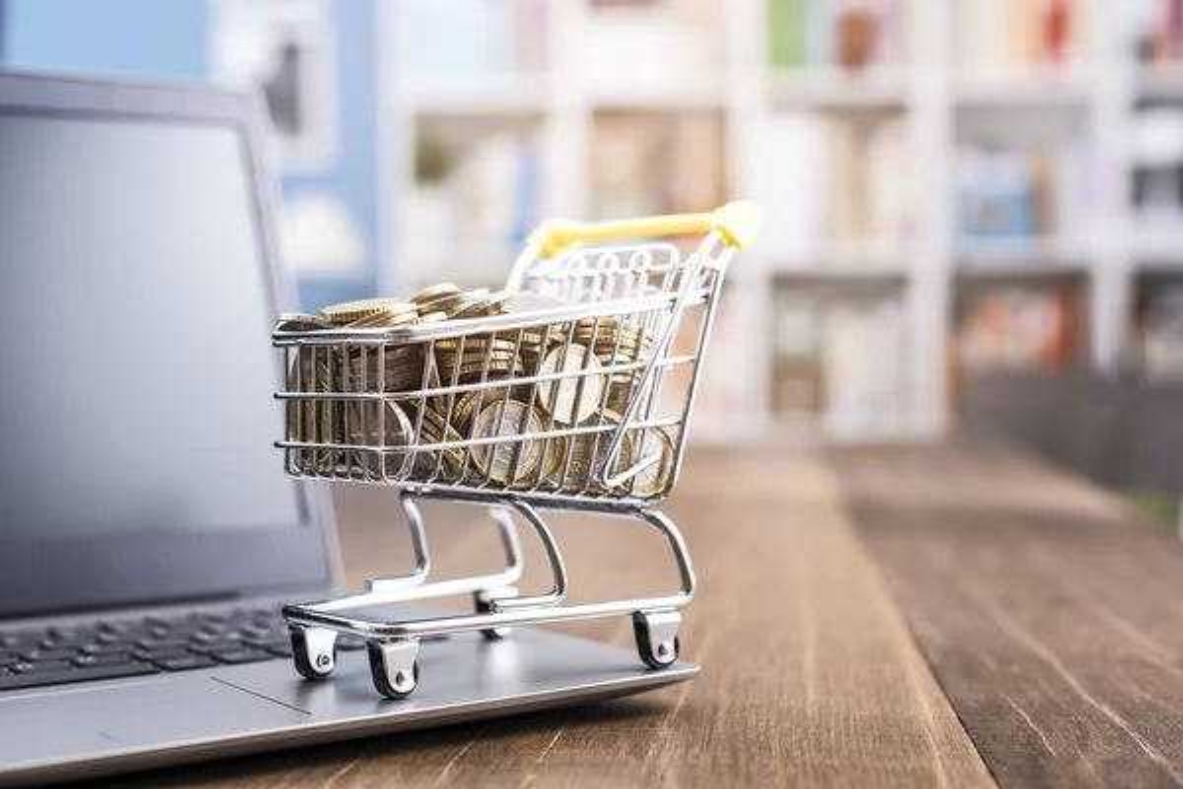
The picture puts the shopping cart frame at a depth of 68.5 cm.
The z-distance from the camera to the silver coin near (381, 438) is 64.7 cm.
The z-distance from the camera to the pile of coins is 65.8 cm.
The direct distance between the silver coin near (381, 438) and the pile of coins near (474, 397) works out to 2.9 cm.
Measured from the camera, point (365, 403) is 65.3 cm away.
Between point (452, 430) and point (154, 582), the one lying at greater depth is point (154, 582).
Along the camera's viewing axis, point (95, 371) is 86.8 cm out.
